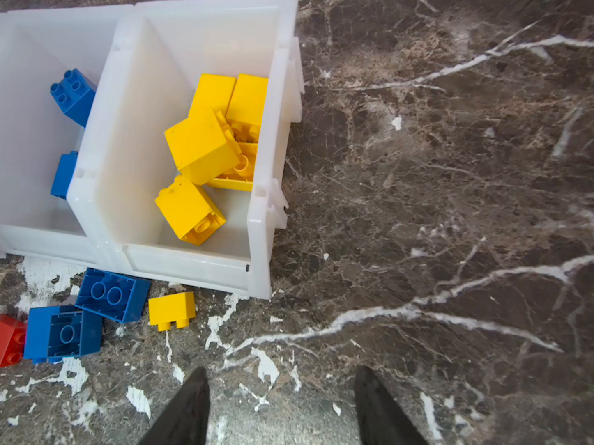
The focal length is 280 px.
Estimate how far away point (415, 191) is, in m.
0.215
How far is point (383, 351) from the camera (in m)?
0.196
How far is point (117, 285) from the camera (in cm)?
23.0
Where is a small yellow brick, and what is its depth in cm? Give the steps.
Location: (171, 309)
Edge pixels: (149, 316), (195, 308)
Apparent span = √((195 − 149)² + (316 − 308)²) = 47 px
Physical span ≈ 3.6 cm
Depth = focal length × physical span / apparent span = 280 × 3.6 / 47 = 21.4 cm
